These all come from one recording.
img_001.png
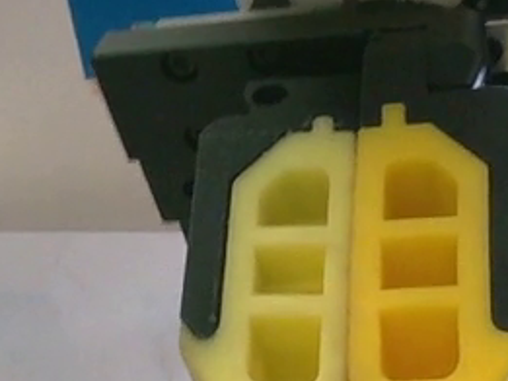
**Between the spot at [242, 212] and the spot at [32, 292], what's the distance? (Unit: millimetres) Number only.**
587

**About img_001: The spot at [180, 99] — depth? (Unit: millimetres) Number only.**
144

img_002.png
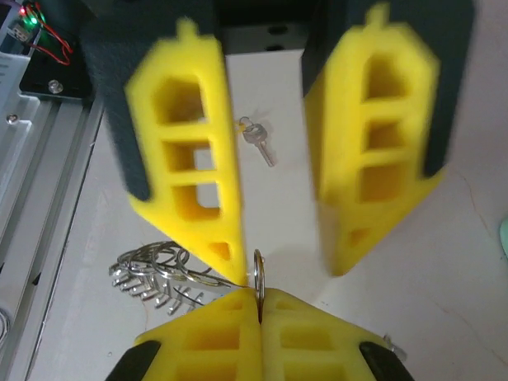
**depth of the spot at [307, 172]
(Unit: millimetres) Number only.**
341

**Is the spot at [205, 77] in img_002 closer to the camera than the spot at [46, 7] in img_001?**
yep

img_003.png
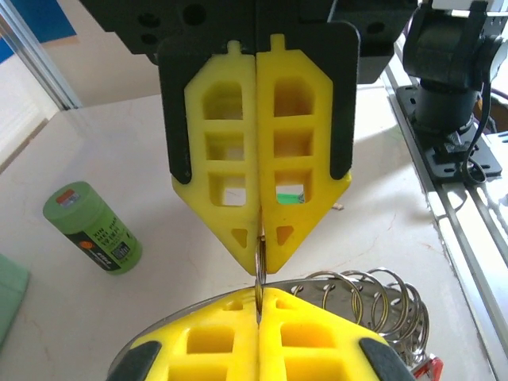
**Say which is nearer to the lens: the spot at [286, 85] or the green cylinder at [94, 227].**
spot at [286, 85]

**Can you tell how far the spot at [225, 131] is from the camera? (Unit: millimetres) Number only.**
85

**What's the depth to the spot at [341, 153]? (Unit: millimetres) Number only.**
85

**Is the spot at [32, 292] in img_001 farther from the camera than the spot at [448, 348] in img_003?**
yep

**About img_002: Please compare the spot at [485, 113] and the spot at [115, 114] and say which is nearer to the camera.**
spot at [115, 114]

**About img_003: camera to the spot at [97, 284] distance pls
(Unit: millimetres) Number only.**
357

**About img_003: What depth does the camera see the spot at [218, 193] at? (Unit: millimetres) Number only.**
96

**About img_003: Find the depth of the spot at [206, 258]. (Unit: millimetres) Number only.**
347

